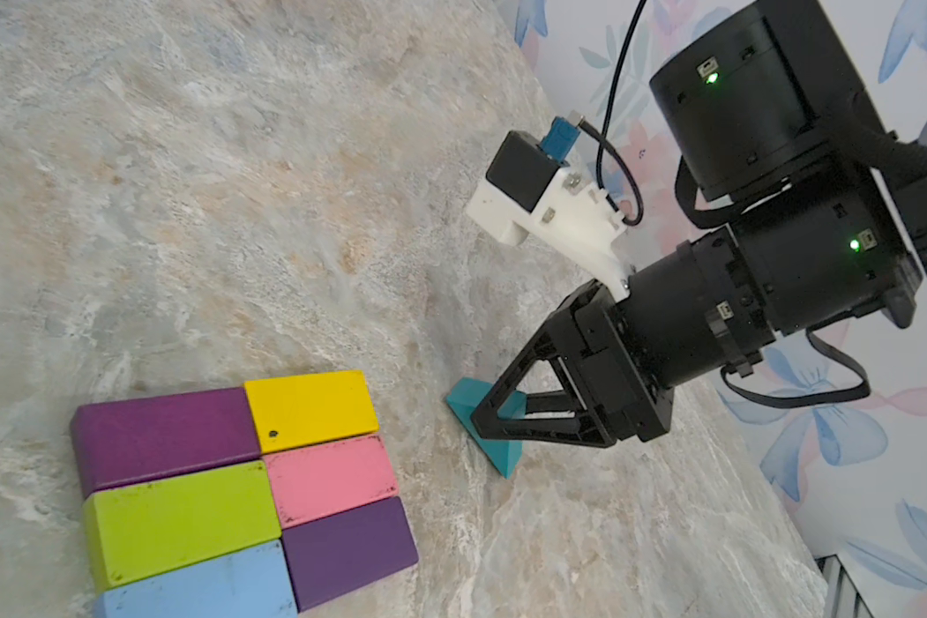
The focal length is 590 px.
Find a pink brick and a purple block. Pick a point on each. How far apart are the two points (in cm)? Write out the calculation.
Pink brick: pixel (332, 476), depth ≈ 25.6 cm
Purple block: pixel (344, 549), depth ≈ 24.6 cm
Offset in the image plane ≈ 2.7 cm
Depth offset = 25.6 - 24.6 = 1.0 cm
Distance = √(offset in the image plane² + depth offset²) = √(2.7² + 1.0²) = 2.9 cm
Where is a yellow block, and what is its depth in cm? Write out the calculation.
Position in the image: (168, 524)
Edges: (168, 479), (190, 564)
Apparent size = √((190 - 168)² + (564 - 479)²) = 88 px
Real size ≈ 2.9 cm
Depth = focal length · real size / apparent size = 590 · 2.9 / 88 = 19.4 cm
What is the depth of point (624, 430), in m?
0.285
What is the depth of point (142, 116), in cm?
28.8
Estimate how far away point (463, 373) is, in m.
0.363
